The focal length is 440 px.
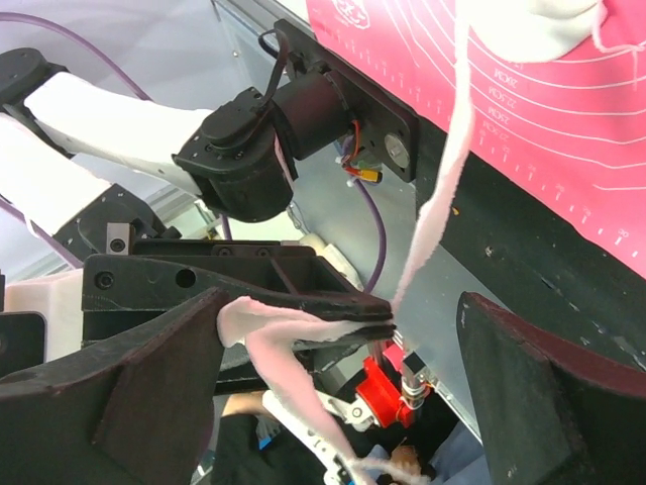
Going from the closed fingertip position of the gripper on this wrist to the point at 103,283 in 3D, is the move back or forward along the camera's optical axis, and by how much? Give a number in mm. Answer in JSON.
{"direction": "forward", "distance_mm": 29}

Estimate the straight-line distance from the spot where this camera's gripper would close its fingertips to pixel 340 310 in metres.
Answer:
0.005

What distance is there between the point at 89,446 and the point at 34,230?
1.060ft

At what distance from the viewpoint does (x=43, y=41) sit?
0.495 metres

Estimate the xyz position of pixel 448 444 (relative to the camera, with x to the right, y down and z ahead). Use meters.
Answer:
(0.270, 0.431, 0.920)

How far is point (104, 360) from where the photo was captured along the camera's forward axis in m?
0.084

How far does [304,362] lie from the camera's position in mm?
203

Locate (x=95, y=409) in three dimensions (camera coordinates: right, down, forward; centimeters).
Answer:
(-3.7, 2.7, 7.3)

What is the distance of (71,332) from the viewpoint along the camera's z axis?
189 mm

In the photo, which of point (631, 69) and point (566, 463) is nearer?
point (566, 463)

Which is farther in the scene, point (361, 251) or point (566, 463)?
point (361, 251)

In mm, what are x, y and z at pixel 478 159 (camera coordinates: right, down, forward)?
(101, -54, 277)

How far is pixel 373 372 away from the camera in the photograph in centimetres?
100.2

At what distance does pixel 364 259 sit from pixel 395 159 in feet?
1.042

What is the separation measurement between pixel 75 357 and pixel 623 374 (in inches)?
4.04

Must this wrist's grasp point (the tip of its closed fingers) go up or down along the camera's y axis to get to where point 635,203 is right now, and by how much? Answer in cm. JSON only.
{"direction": "up", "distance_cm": 3.6}

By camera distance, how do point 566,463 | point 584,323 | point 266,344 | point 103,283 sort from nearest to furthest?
point 566,463 < point 266,344 < point 103,283 < point 584,323

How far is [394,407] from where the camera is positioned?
956mm

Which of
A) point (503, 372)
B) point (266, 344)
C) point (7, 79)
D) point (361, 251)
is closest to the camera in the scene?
point (503, 372)

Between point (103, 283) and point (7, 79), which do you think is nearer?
point (103, 283)

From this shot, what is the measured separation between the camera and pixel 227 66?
2.078ft

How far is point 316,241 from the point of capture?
0.824m

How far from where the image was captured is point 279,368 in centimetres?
15.9

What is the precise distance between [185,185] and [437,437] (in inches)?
33.40

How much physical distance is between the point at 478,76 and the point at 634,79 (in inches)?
3.43

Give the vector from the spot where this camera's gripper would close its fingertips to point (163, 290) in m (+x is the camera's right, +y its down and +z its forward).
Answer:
(-0.069, 0.001, 0.027)

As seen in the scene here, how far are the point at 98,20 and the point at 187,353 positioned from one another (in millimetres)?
532
